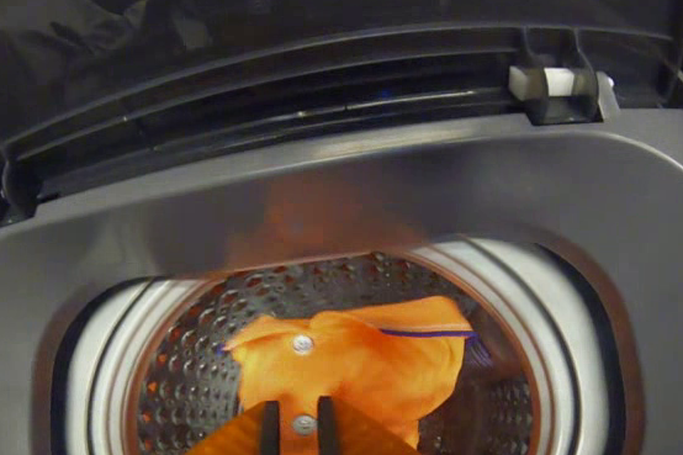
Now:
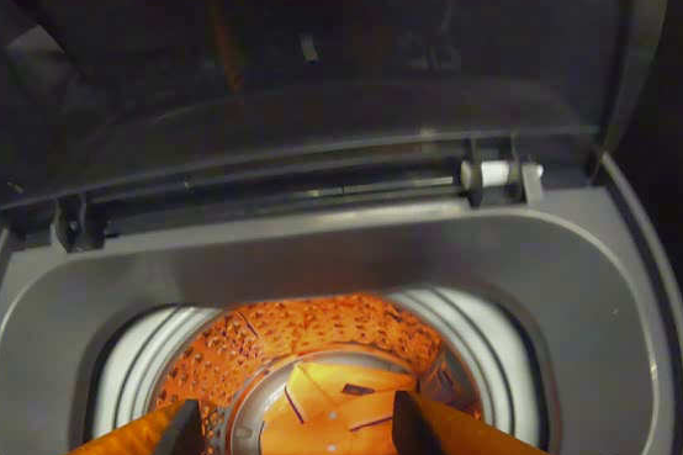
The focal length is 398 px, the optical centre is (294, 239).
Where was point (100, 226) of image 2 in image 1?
[33, 189]
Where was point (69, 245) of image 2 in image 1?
out of view
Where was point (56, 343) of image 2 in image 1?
[3, 338]
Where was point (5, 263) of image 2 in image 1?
out of view
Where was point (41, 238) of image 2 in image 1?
out of view
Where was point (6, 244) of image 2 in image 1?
out of view
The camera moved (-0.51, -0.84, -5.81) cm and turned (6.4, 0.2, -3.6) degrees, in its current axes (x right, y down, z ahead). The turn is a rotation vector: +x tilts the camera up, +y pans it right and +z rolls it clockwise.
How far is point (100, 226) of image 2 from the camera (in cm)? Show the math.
Match in image 1: (33, 189)
Lens distortion: too large to triangulate
Estimated depth ≈ 21.0 cm
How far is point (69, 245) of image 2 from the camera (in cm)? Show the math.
Match in image 1: out of view, so can't triangulate
Estimated depth ≈ 20.5 cm
